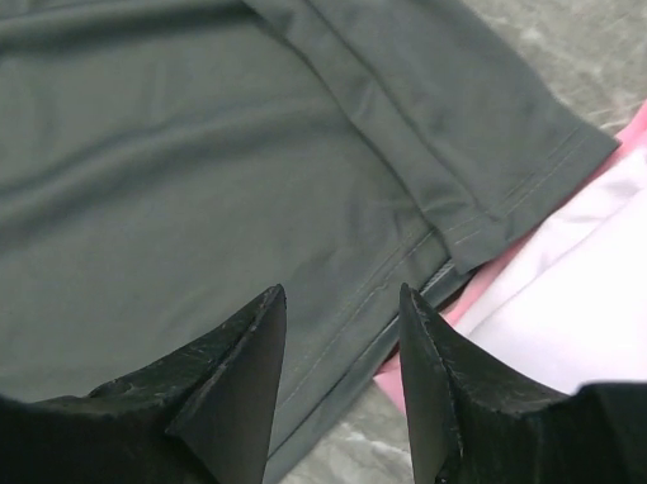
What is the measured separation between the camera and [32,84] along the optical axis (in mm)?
246

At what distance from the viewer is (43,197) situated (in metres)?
0.244

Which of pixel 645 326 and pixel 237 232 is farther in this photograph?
pixel 237 232

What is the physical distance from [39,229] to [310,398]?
0.151m

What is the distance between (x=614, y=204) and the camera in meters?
0.195

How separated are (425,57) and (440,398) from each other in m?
0.197

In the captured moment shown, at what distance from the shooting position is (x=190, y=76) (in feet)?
0.791

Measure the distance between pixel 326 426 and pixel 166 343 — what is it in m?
0.085

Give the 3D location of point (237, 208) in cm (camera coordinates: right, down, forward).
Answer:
(-4.0, -1.6, 23.9)

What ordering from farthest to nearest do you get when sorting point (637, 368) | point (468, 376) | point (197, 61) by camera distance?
point (197, 61), point (637, 368), point (468, 376)

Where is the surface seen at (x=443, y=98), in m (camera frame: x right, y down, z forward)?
(0.057, -0.068, 0.231)

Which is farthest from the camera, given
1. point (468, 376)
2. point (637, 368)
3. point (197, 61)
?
point (197, 61)

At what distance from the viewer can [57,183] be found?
0.801 ft

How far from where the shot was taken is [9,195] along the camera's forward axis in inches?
9.67

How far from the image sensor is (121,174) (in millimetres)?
242

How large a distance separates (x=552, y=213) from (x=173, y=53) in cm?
19.0

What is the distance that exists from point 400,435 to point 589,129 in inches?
6.65

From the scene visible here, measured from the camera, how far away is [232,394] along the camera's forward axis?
9.1cm

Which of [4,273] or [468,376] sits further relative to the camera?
[4,273]

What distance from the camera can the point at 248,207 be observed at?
23.9cm

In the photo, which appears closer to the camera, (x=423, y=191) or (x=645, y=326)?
(x=645, y=326)

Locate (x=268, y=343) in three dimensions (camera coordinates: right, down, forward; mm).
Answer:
(-13, 25, 123)

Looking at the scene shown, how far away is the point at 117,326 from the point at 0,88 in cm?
12.7
